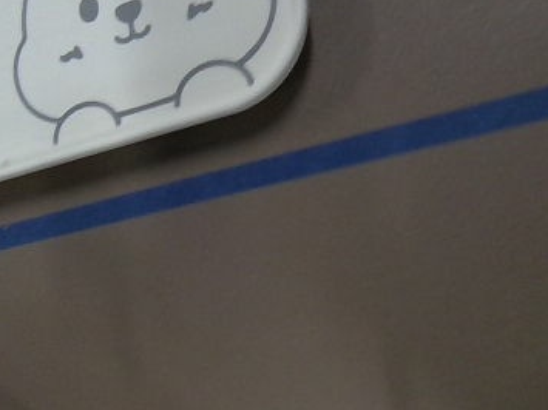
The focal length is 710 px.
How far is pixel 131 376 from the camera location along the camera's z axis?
0.27 metres

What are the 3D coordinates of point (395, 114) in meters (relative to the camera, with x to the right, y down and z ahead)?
(0.041, -0.030, 0.247)

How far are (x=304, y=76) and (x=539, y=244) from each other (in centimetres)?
9.6

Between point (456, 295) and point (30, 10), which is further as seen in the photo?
point (30, 10)

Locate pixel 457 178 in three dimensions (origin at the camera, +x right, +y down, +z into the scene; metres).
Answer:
(0.059, -0.008, 0.238)

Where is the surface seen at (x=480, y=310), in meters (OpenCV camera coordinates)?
(0.066, 0.034, 0.233)

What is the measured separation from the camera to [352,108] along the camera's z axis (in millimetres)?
251

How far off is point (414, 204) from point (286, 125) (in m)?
0.05

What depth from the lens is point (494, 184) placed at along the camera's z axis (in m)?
0.23

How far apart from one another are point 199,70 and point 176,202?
1.98 inches

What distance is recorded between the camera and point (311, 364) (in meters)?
0.25

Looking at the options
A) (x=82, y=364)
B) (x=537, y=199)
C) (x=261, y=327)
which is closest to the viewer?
(x=537, y=199)

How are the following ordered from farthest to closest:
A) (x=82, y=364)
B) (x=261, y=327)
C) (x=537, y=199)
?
1. (x=82, y=364)
2. (x=261, y=327)
3. (x=537, y=199)

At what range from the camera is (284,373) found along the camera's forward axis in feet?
0.83

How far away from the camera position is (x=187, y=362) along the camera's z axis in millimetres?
263

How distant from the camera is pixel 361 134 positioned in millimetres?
250

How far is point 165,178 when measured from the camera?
10.72 inches

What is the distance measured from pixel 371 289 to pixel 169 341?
0.261 ft

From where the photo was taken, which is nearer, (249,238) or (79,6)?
(249,238)

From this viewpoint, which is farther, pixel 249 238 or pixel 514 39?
pixel 249 238

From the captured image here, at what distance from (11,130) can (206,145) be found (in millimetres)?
89

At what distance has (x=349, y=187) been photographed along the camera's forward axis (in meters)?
0.25

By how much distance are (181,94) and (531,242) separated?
0.437 feet
